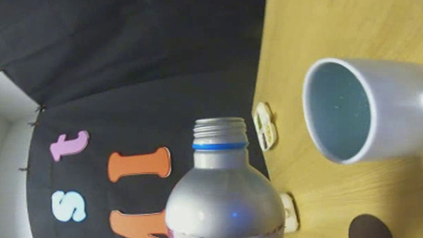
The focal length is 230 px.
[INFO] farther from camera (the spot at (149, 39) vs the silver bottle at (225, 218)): spot at (149, 39)
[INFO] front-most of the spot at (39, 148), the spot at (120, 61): spot at (120, 61)
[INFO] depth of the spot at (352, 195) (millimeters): 256
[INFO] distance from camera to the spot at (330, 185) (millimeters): 319
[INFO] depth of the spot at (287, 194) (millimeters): 526
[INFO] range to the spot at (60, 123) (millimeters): 1086
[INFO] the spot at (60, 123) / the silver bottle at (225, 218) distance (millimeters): 1311
